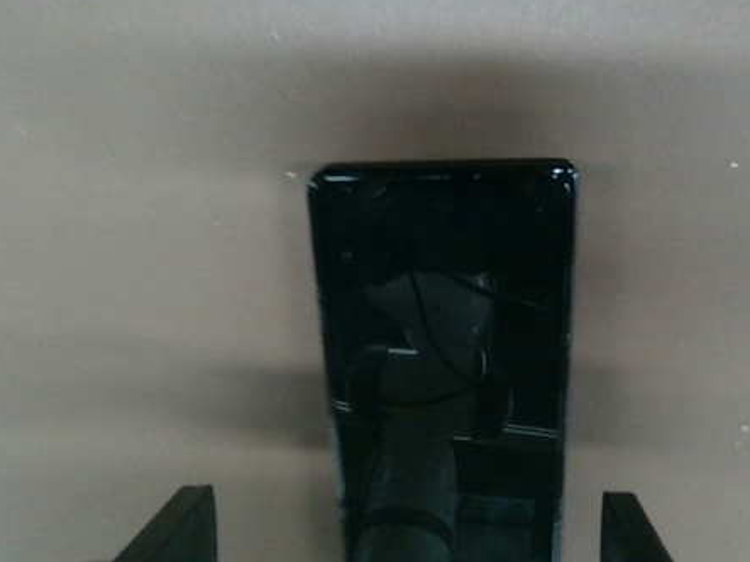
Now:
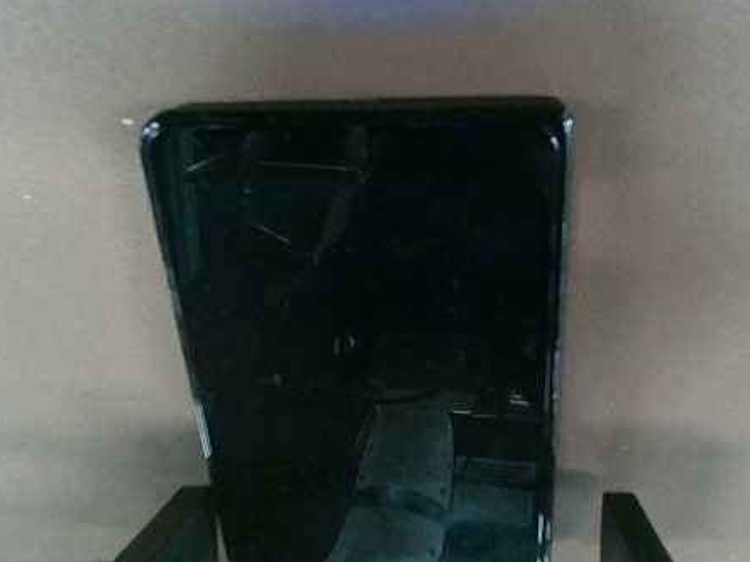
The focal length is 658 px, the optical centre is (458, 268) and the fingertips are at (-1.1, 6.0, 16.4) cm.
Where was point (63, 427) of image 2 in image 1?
[217, 372]
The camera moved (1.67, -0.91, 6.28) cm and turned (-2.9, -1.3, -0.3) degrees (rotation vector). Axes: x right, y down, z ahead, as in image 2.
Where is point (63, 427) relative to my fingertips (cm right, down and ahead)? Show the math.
Same point in image 1: (217, 372)
Lens distortion: small
With the camera's turn undone = (217, 372) rotated by (2.9, 1.3, 0.3) degrees = (235, 336)
Disparity in x = 235 - 63 = 172 px
Pixels from centre = 235 - 458 = -223 px
Depth = (focal length * move right - pixels from centre * move ahead) / disparity = (658 * 1.67 - (-223) * 6.28) / 172 = (1098.86 - (-1400.44)) / 172 = 2499.3 / 172 = 14.5 cm
Right of the camera = (x - centre x) * depth / focal length = (63 - 458) * 14.5 / 658 = -8.7 cm
Down from the camera = (y - centre y) * depth / focal length = (427 - 268) * 14.5 / 658 = 3.5 cm
Offset = (right, down, depth) - fingertips = (-8.7, 3.5, 14.5) - (-1.1, 6.0, 16.4) = (-7.6, -2.5, -1.9) cm
Would the fingertips close on that exact spot? no
